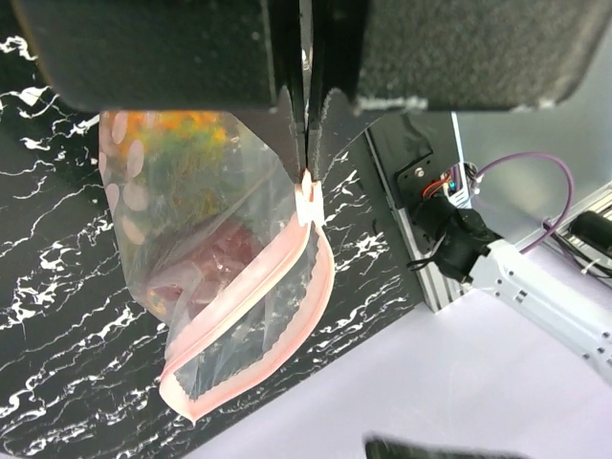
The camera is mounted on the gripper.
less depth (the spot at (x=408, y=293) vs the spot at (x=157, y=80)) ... the spot at (x=157, y=80)
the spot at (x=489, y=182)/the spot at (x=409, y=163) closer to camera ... the spot at (x=409, y=163)
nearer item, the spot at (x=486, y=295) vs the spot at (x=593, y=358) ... the spot at (x=593, y=358)
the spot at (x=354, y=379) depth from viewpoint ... 31.3 inches
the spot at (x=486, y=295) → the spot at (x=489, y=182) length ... 11.2 inches
